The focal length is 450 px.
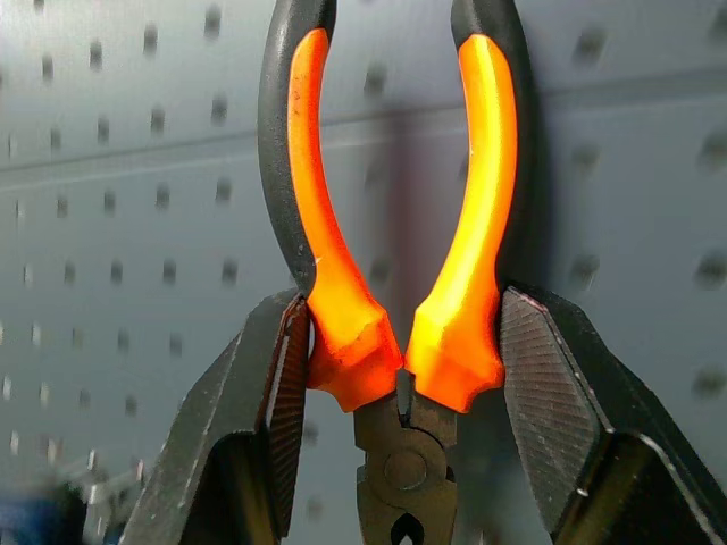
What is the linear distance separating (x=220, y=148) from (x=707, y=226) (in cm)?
14.0

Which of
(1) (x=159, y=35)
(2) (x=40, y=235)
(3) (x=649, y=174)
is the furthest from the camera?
(2) (x=40, y=235)

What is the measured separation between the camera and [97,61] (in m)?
0.163

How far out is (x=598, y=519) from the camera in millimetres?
62

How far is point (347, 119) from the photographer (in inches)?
5.26

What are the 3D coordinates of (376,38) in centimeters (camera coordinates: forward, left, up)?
(12.7, -0.5, 6.7)

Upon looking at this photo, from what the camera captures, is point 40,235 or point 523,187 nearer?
point 523,187

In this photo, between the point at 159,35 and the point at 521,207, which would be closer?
the point at 521,207

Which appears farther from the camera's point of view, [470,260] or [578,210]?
[578,210]

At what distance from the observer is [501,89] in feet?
0.286

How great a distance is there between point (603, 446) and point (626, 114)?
8.7 centimetres

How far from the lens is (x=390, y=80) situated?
12.7 cm

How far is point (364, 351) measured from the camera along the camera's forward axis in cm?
8.6

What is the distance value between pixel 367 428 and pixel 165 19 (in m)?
0.146

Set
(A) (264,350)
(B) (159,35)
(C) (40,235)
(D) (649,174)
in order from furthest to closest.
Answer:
(C) (40,235) > (B) (159,35) > (D) (649,174) > (A) (264,350)

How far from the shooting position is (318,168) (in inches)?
3.42

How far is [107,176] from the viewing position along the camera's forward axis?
0.167 meters

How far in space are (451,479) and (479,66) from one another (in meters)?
0.083

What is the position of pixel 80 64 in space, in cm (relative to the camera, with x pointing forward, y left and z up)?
(16.6, 10.4, 7.8)

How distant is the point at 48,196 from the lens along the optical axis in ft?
0.590

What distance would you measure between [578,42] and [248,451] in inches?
4.67

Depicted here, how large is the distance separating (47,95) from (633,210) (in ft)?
0.686

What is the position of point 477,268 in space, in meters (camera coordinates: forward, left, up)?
(0.086, -0.023, 0.001)
